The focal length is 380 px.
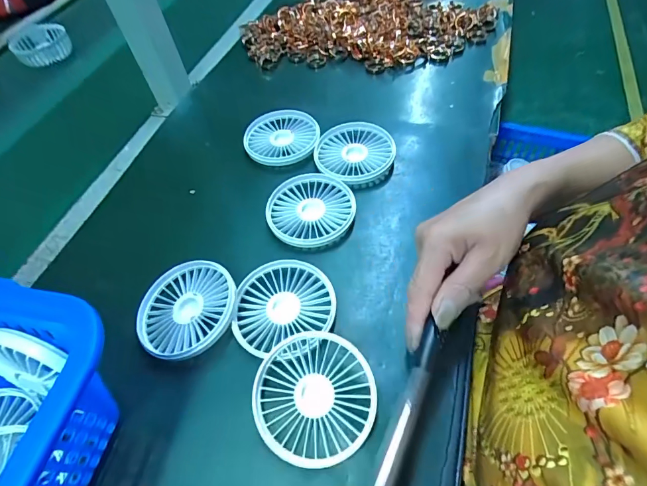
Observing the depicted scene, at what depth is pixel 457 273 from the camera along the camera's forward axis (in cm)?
27.1

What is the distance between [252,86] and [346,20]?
18.5 cm

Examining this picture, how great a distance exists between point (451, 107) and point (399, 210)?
0.176 metres

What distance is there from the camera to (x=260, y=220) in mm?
433

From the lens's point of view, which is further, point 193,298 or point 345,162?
point 345,162

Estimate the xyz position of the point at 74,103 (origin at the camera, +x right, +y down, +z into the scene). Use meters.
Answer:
(-0.493, -0.275, 0.759)

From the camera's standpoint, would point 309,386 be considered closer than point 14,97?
Yes

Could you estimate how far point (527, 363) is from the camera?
0.226 metres

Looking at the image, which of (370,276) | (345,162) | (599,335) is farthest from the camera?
(345,162)

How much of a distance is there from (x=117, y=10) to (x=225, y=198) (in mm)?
229

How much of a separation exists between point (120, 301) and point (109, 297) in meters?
0.011

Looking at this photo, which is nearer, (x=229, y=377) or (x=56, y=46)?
(x=229, y=377)

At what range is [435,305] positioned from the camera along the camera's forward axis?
26.1cm

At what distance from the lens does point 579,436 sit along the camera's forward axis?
17.8 cm

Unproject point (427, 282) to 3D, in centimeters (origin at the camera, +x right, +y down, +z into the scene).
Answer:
(7.4, 2.8, 27.1)

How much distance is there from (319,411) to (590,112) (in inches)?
66.84

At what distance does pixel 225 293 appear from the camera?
1.076 ft

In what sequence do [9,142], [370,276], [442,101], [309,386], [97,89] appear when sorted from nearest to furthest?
[309,386] → [370,276] → [442,101] → [97,89] → [9,142]

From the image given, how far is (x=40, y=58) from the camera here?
1.957ft

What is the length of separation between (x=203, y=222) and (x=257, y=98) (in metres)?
0.179

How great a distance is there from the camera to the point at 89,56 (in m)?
0.654

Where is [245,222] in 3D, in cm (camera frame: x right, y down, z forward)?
(-8.7, -2.3, 42.9)

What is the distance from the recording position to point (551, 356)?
20.6 cm
